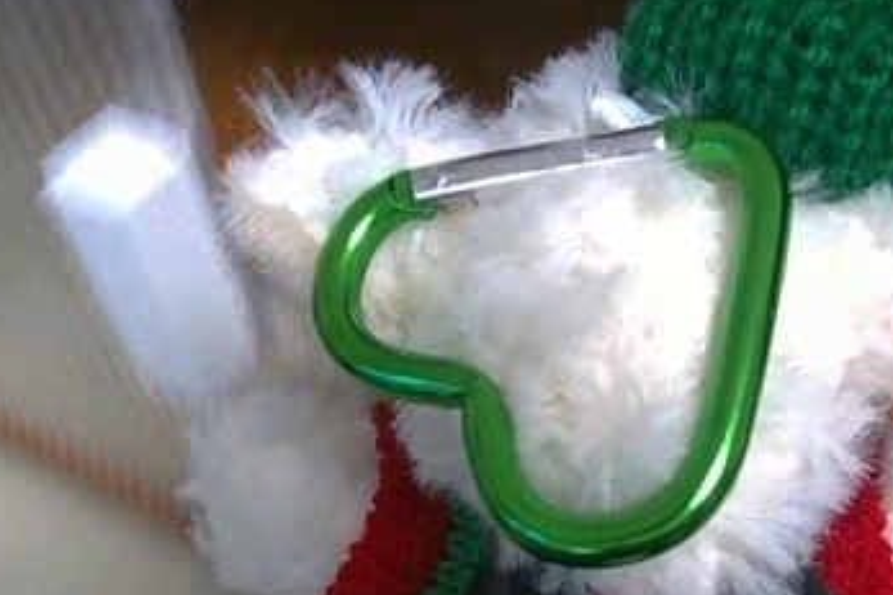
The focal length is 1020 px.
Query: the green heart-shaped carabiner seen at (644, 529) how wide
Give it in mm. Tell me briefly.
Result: The green heart-shaped carabiner seen at (644, 529) measures 32mm across.
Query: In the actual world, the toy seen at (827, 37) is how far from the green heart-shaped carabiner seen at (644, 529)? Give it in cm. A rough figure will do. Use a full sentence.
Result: The vector from the toy seen at (827, 37) to the green heart-shaped carabiner seen at (644, 529) has a length of 4cm.
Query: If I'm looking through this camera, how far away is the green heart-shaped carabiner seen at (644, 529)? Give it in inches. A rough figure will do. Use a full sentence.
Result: In camera coordinates, the green heart-shaped carabiner seen at (644, 529) has a depth of 3in.
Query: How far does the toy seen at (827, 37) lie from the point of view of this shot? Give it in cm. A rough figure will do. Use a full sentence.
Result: From where the picture was taken, the toy seen at (827, 37) is about 8cm away.
